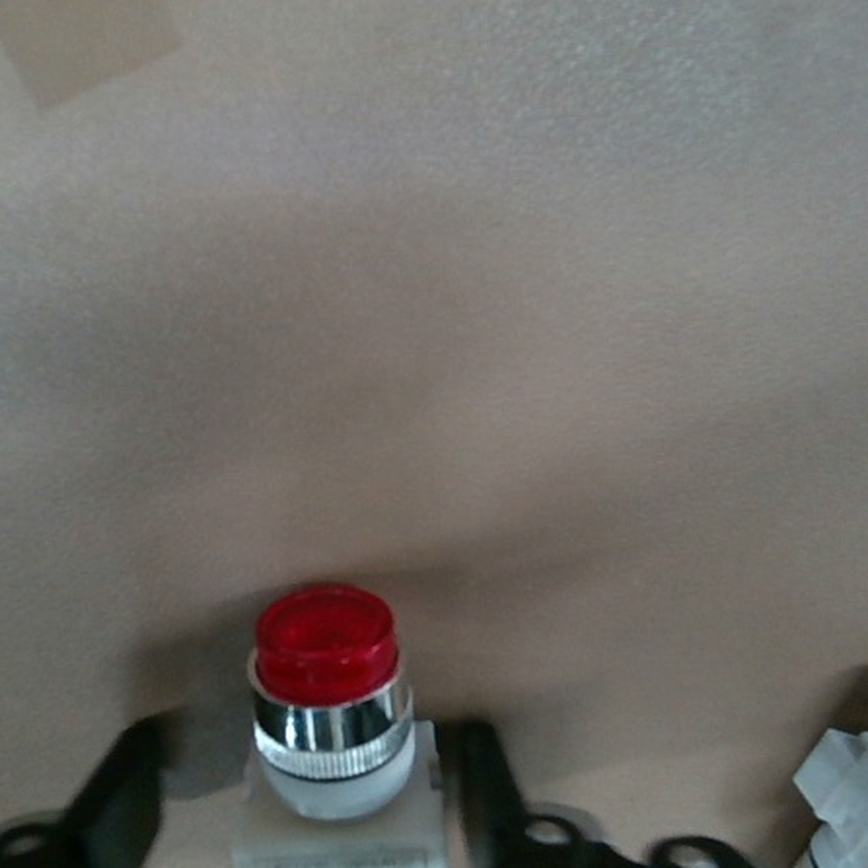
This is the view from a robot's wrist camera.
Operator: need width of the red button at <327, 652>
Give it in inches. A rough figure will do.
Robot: 1in
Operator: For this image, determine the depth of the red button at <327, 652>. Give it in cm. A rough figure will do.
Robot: 12cm
